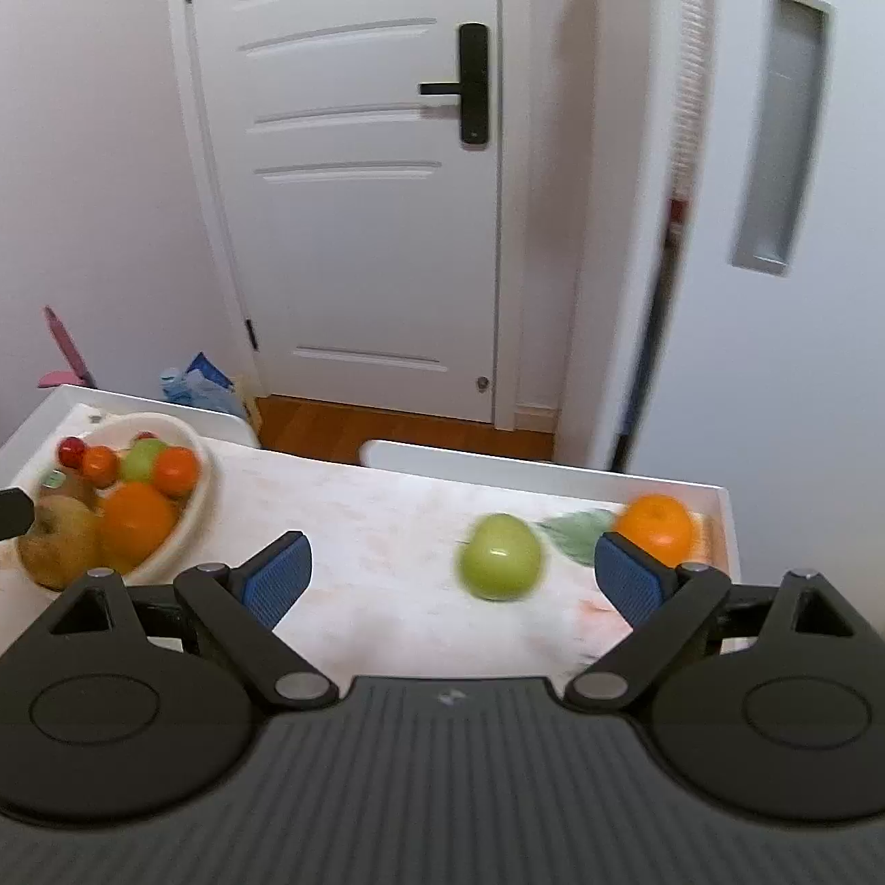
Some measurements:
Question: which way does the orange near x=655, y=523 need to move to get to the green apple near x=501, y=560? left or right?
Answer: left

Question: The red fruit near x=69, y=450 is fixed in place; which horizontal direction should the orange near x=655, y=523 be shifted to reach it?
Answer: left

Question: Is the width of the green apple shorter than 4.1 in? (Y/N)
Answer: Y.

